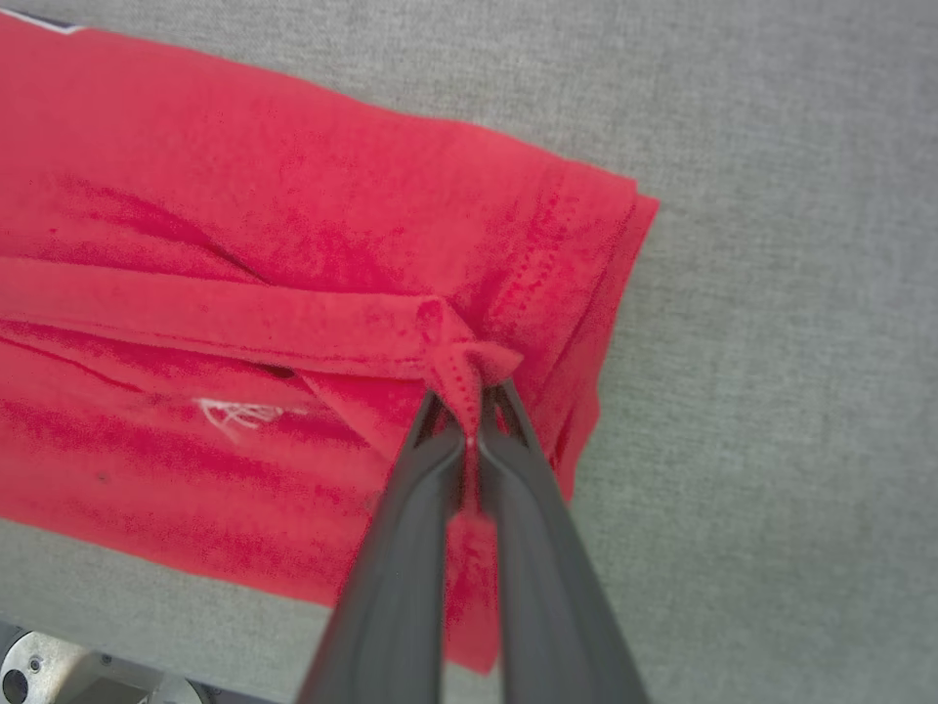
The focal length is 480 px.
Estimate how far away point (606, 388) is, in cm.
12.6
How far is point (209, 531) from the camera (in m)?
0.129
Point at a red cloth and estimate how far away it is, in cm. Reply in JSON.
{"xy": [186, 255], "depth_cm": 12.2}
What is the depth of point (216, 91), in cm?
11.9
